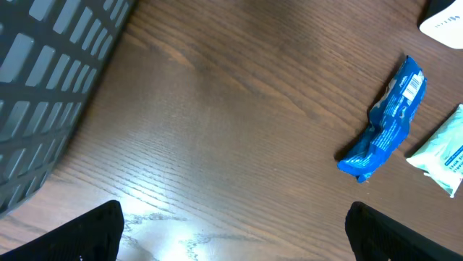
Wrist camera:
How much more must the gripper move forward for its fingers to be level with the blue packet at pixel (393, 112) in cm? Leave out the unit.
21.0
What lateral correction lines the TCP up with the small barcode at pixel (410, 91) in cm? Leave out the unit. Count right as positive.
23.4
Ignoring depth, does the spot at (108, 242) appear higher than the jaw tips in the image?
No
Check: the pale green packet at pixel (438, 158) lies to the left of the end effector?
No
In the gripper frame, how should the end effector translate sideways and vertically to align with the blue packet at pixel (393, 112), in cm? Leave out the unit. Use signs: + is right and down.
20.7, 3.8
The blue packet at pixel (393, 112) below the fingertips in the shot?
No
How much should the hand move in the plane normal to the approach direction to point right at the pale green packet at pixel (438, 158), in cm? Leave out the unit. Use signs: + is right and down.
30.2, 11.4
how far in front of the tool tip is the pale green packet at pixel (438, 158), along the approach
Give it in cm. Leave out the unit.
22.0
